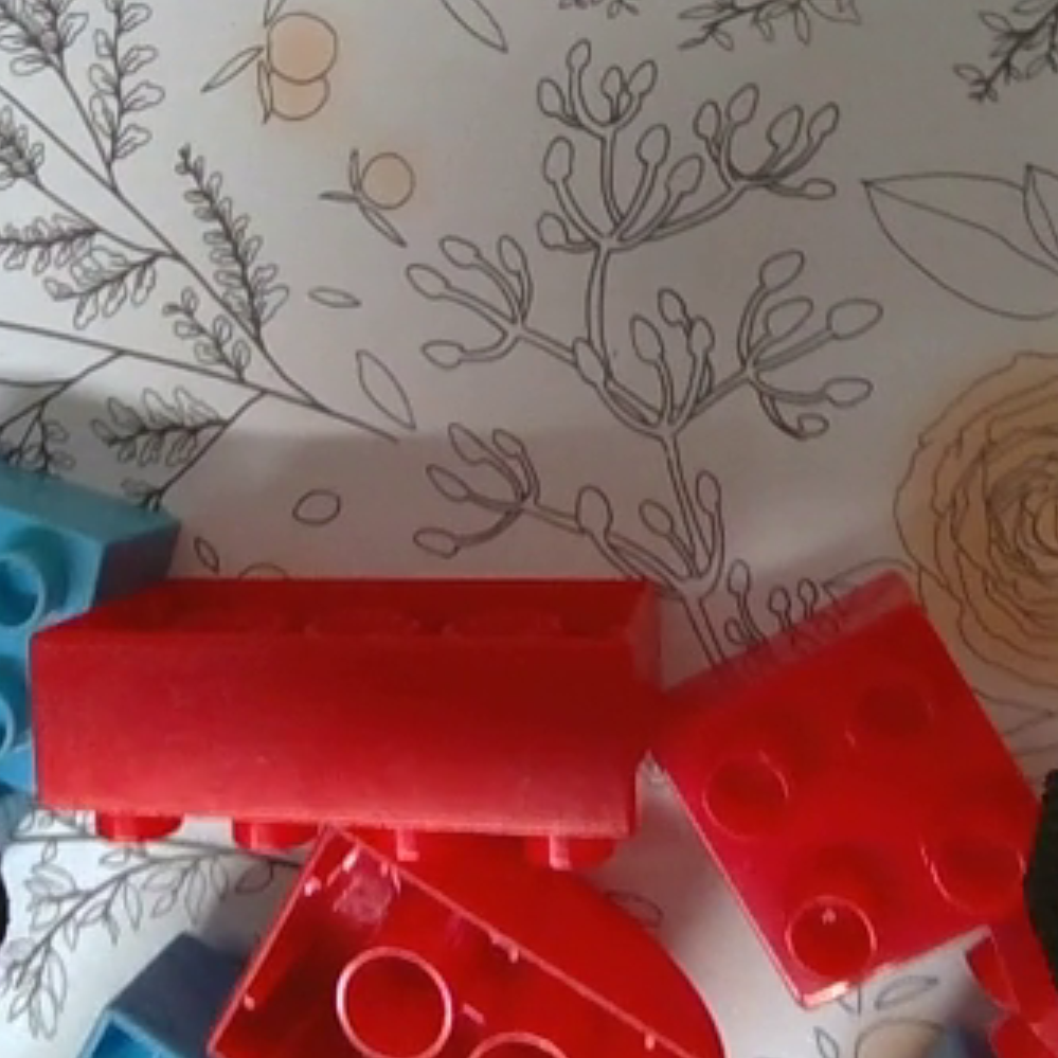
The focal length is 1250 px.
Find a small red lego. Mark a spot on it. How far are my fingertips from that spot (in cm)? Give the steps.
Where the fingertips would meet: at (514, 836), depth ≈ 9.3 cm
Small red lego: at (430, 713), depth ≈ 12.4 cm
Ahead = object depth - fingertip depth = 12.4 - 9.3 = 3.1 cm
Right of the fingertips ≈ -0.8 cm
Down from the fingertips ≈ -0.1 cm
Straight-line distance = √(ahead² + right² + down²) = √(3.1² + (-0.8)² + (-0.1)²) = 3.2 cm
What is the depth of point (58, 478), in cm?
16.3
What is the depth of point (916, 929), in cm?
12.2
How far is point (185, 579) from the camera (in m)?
0.158
